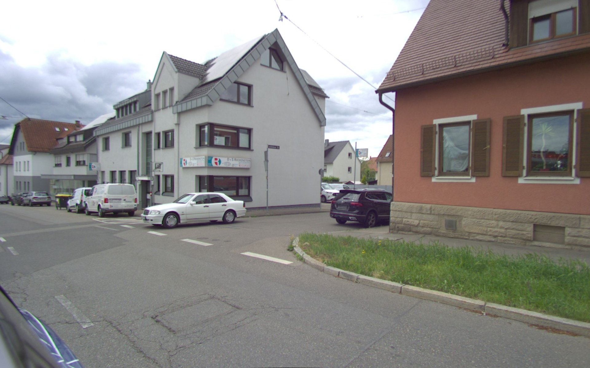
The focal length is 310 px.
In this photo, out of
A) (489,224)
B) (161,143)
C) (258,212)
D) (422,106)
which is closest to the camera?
(489,224)

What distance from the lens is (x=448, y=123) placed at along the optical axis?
8980 millimetres

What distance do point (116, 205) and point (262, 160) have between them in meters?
9.06

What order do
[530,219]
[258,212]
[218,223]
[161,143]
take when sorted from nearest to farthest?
[530,219] → [218,223] → [258,212] → [161,143]

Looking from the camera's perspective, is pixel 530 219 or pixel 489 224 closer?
pixel 530 219

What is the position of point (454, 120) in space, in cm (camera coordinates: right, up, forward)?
(471, 173, 879)

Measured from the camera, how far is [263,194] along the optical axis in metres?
20.4

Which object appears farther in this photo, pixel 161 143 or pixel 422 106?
pixel 161 143

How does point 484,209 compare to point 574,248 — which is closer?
point 574,248

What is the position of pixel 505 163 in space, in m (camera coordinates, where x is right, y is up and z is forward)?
(5.47, 0.49, 7.77)

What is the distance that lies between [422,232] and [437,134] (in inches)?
113

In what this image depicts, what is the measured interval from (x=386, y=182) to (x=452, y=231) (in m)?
35.1

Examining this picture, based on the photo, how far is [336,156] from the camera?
180ft

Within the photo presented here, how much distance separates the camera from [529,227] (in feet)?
24.3

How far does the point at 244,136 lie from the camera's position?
1981cm

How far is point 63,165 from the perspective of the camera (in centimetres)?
4127

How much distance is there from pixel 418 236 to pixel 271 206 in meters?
13.1

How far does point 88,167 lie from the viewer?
120ft

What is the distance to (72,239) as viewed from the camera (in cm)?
901

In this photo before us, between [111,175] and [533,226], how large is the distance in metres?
32.0

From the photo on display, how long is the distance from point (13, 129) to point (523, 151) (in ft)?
222

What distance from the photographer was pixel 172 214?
12228 millimetres

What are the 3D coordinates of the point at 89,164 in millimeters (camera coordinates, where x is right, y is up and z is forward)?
(-20167, 1834, 30781)
